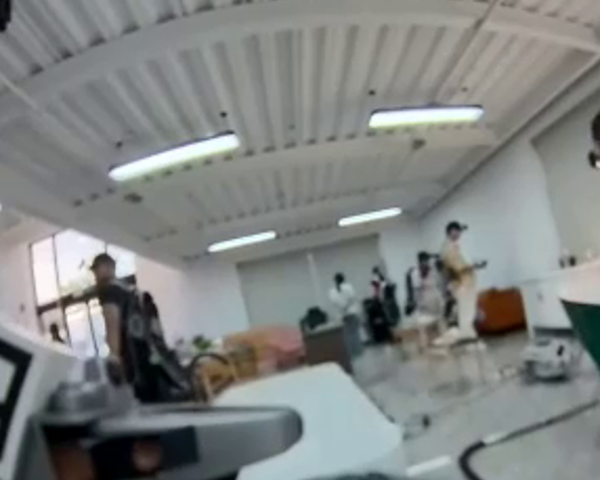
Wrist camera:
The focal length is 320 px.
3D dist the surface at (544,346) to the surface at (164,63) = 3.79 m
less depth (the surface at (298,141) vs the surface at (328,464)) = the surface at (328,464)
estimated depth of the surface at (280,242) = 6.27 m
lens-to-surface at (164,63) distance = 2.41 m
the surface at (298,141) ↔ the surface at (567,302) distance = 3.30 m
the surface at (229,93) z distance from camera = 2.91 m
